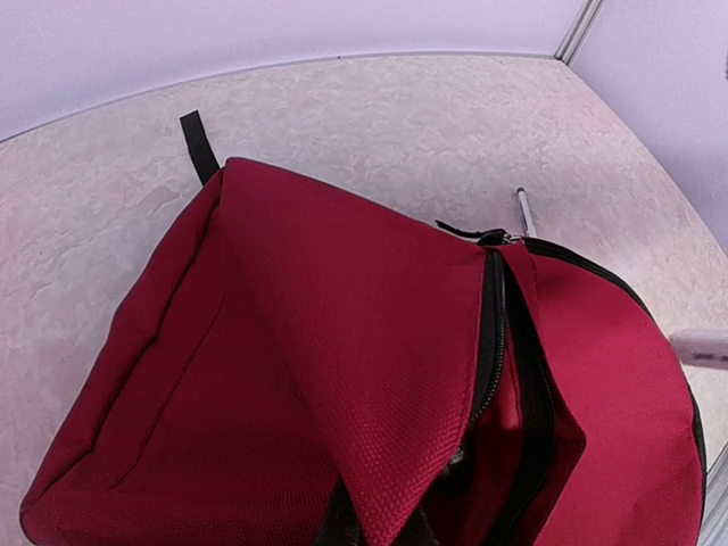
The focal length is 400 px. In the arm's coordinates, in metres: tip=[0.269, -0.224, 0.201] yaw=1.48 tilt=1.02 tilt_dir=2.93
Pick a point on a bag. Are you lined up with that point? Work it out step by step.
Bag: pixel (324, 370)
Going straight down, the gripper lands at: (319, 488)
Offset right in the picture ~ -0.011 m
Offset up in the picture ~ 0.026 m
Picture right, in the arm's axes = (cos(yaw), sin(yaw)) = (cos(1.48), sin(1.48)) = (0.091, 0.996)
Picture up, in the arm's axes = (-sin(yaw), cos(yaw)) = (-0.996, 0.091)
Move = offset right * picture right + offset up * picture up = -0.011 * (0.091, 0.996) + 0.026 * (-0.996, 0.091) = (-0.027, -0.009) m
Goal = tip + move = (0.269, -0.224) + (-0.027, -0.009) = (0.242, -0.233) m
Distance to move = sqrt((-0.027)**2 + (-0.009)**2) = 0.028 m
Lined up (within 0.02 m)? 0.028 >= 0.02, so no
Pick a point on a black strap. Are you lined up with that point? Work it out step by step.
Black strap: pixel (206, 164)
Going straight down, the gripper lands at: (319, 488)
Offset right in the picture ~ -0.130 m
Offset up in the picture ~ 0.295 m
Picture right, in the arm's axes = (cos(yaw), sin(yaw)) = (cos(1.48), sin(1.48)) = (0.091, 0.996)
Picture up, in the arm's axes = (-sin(yaw), cos(yaw)) = (-0.996, 0.091)
Move = offset right * picture right + offset up * picture up = -0.130 * (0.091, 0.996) + 0.295 * (-0.996, 0.091) = (-0.306, -0.103) m
Goal = tip + move = (0.269, -0.224) + (-0.306, -0.103) = (-0.037, -0.327) m
Distance to move = sqrt((-0.306)**2 + (-0.103)**2) = 0.323 m
Lined up (within 0.02 m)? 0.323 >= 0.02, so no
